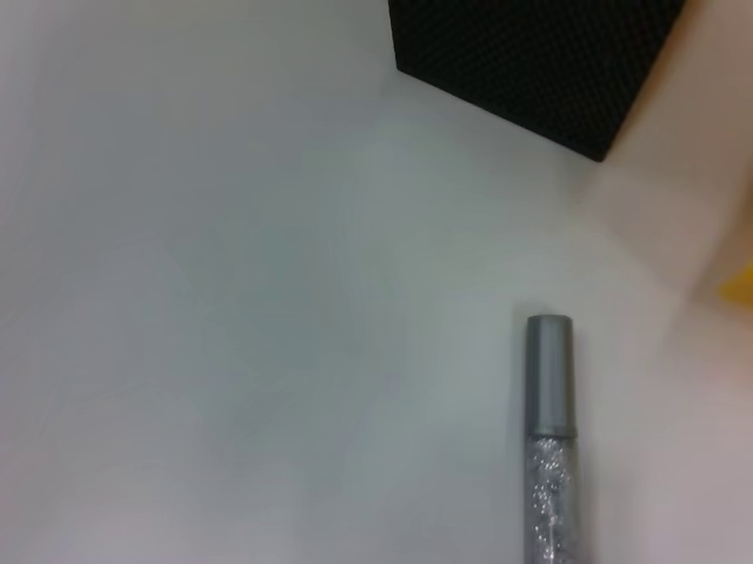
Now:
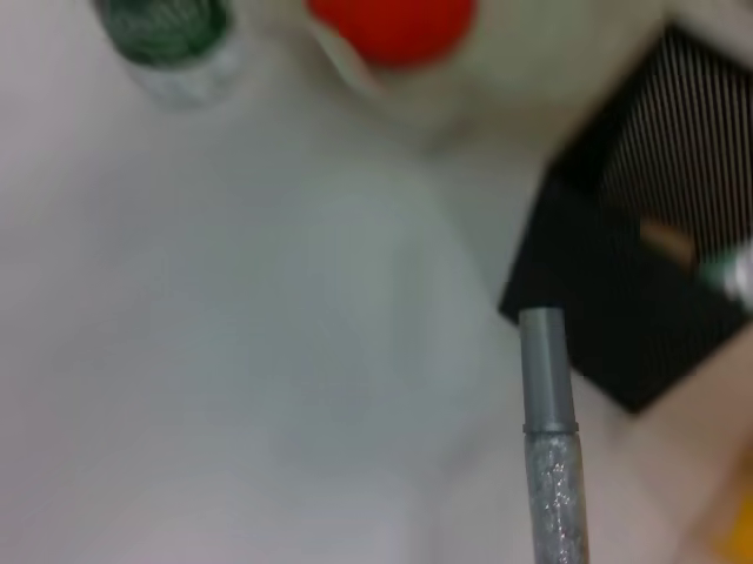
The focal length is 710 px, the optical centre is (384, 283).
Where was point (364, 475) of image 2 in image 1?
[260, 314]
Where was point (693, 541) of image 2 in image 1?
[704, 299]
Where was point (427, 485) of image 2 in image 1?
[344, 309]
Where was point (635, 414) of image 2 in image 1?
[601, 158]
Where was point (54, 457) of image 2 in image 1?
out of view
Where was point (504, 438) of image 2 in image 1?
[434, 228]
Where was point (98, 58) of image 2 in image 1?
out of view
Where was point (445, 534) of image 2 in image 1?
[377, 362]
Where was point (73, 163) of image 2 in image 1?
out of view
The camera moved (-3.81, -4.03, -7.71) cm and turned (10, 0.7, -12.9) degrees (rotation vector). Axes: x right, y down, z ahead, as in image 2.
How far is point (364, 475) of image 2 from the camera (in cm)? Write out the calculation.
Match in image 1: (260, 314)
Lens distortion: small
With the camera's turn undone = (260, 314) rotated by (-10, -0.7, 12.9) degrees = (231, 409)
Disparity in x = 231 − 364 = -133 px
Pixels from centre = 231 − 384 = -153 px
Depth = (focal length × move right − pixels from centre × move ahead) / disparity = (710 × (-3.81) − (-153) × (-7.71)) / (-133) = (-2705.1 − 1179.63) / (-133) = -3884.73 / (-133) = 29.2 cm
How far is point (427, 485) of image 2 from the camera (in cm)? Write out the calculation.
Match in image 1: (344, 309)
Lens distortion: small
With the camera's turn undone = (344, 309) rotated by (-10, -0.7, 12.9) degrees = (315, 423)
Disparity in x = 315 − 427 = -112 px
Pixels from centre = 315 − 384 = -69 px
Depth = (focal length × move right − pixels from centre × move ahead) / disparity = (710 × (-3.81) − (-69) × (-7.71)) / (-112) = (-2705.1 − 531.99) / (-112) = -3237.09 / (-112) = 28.9 cm
